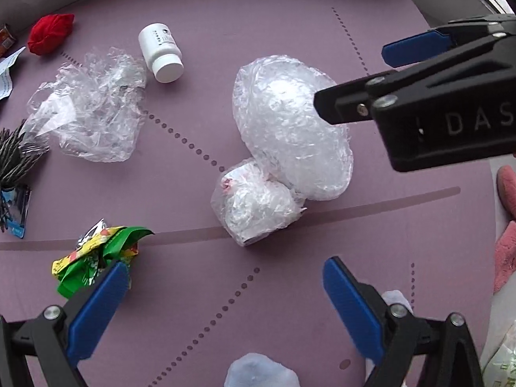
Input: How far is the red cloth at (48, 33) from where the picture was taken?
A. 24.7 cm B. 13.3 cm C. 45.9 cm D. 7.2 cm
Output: A
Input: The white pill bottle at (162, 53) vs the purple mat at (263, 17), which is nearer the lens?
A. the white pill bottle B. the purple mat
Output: A
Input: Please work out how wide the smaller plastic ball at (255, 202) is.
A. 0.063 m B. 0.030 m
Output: A
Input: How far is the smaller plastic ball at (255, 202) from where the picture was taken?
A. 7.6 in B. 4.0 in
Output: A
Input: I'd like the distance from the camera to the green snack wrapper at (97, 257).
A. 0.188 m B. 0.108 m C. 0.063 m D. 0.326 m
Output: A
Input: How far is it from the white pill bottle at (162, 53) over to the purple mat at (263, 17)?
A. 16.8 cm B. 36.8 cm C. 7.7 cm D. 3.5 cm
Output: A
